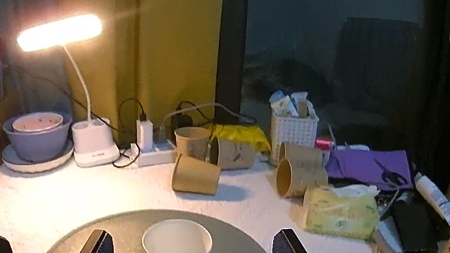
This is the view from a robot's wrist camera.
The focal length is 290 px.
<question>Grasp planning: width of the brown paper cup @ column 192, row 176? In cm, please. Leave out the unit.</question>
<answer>8.0</answer>
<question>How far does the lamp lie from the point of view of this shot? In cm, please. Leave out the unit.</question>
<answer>65.2</answer>
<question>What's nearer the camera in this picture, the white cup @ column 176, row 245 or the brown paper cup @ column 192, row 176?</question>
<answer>white cup</answer>
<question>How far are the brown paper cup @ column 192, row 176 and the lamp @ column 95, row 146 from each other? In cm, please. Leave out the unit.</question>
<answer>26.8</answer>
